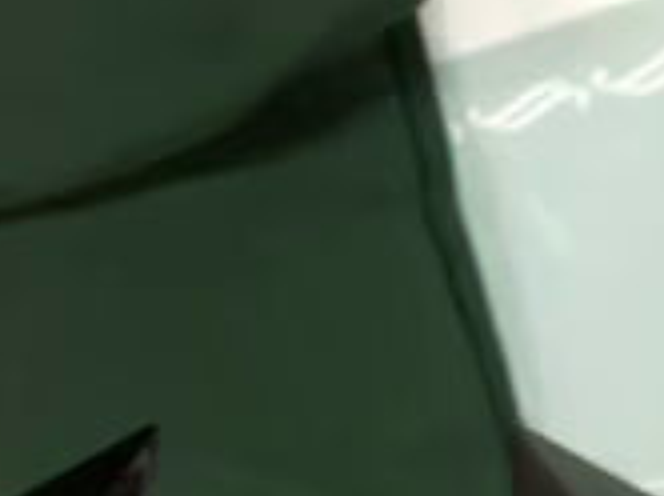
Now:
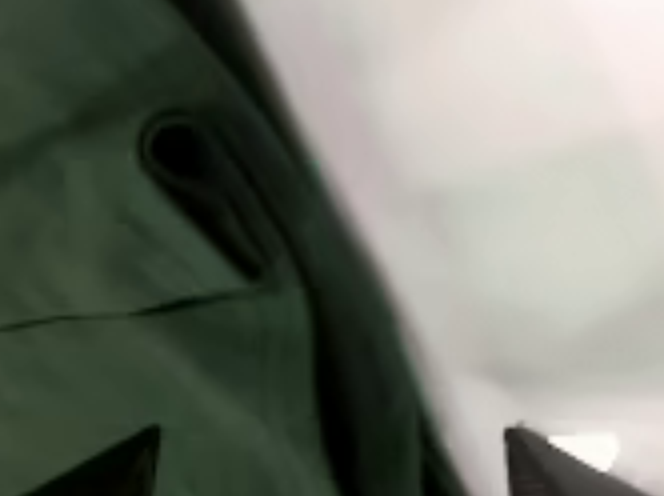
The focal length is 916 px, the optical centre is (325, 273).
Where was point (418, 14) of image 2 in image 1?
out of view
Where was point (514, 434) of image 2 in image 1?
on the gripper
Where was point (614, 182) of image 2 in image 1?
out of view
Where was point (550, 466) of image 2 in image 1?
on the gripper
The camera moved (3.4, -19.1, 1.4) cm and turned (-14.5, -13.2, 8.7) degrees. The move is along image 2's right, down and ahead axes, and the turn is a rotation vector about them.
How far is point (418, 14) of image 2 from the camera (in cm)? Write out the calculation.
Same point in image 1: out of view, so can't triangulate
Estimated depth: about 15.3 cm
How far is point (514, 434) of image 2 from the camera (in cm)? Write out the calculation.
Same point in image 1: it moves with the camera, so can't triangulate
Estimated depth: about 19.1 cm
